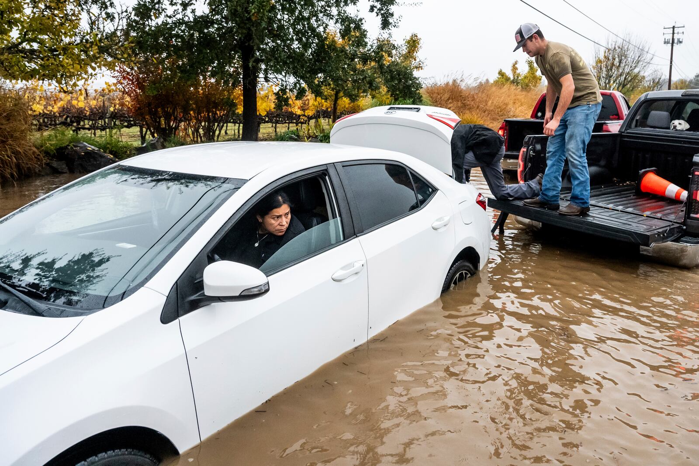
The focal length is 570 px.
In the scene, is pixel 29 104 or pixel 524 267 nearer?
pixel 524 267

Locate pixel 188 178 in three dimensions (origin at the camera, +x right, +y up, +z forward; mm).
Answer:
(-884, 300, 3113)

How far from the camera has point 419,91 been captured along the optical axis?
17625 millimetres

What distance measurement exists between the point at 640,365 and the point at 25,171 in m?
12.5

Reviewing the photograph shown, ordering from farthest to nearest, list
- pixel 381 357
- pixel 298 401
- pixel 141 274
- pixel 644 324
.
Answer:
1. pixel 644 324
2. pixel 381 357
3. pixel 298 401
4. pixel 141 274

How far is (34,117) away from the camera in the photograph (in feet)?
53.4

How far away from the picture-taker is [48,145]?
13211mm

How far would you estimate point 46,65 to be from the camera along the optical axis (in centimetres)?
1078

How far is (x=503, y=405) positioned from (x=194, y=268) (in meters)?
2.12

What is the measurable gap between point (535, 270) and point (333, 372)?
339 cm

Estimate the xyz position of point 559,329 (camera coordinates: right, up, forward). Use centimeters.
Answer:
(170, -79, 459)

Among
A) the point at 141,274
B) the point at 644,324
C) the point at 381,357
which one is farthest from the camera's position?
the point at 644,324

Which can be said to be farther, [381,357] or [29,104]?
[29,104]

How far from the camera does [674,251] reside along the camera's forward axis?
5738mm

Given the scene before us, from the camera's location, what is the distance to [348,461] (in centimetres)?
292

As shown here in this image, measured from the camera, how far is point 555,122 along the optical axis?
6016 millimetres

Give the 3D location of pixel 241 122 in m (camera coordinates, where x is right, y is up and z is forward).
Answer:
(-3.80, 3.87, 19.92)

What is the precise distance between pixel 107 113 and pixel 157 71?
5214 millimetres

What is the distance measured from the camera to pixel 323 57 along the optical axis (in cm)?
1432

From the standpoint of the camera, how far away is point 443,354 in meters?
4.11

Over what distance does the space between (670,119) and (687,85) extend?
79.1 metres

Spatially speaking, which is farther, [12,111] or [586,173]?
[12,111]

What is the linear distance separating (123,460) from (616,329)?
391 centimetres
